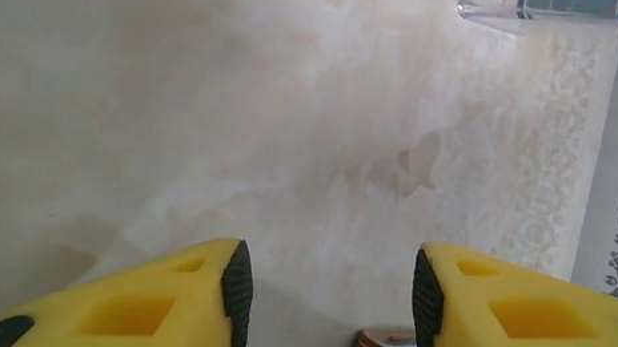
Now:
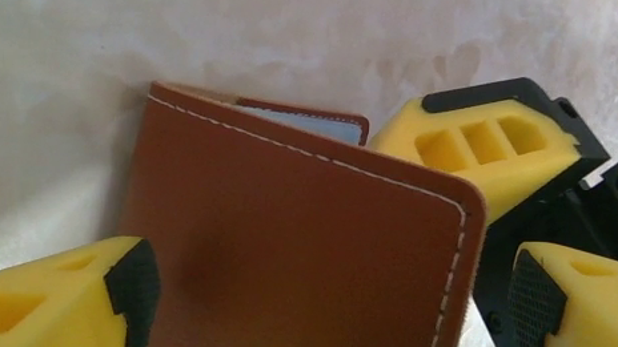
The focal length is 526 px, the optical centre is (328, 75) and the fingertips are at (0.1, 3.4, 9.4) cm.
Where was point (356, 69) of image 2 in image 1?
[324, 182]
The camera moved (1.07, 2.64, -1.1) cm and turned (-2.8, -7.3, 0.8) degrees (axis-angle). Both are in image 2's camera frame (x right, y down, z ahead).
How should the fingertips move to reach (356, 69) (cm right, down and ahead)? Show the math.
Match in image 1: (324, 182)
Lens distortion: small
Corrected for the turn = (324, 182) rotated by (2.8, 7.3, -0.8) degrees = (392, 156)
Disparity in y = 156 - 69 = 87 px
Pixels from centre = 156 - 75 = 81 px
Depth = (focal length × move down - pixels from centre × move ahead) / disparity = (526 × 2.64 - 81 × (-1.1)) / 87 = (1388.64 - (-89.1)) / 87 = 1477.74 / 87 = 17.0 cm
Right of the camera = (x - centre x) × depth / focal length = (356 - 328) × 17.0 / 526 = 0.9 cm
Down from the camera = (y - centre y) × depth / focal length = (69 - 75) × 17.0 / 526 = -0.2 cm
From the fingertips = (right, down, depth) - fingertips = (0.9, -0.2, 17.0) - (0.1, 3.4, 9.4) = (0.8, -3.6, 7.6) cm
Would the fingertips close on that exact spot? no
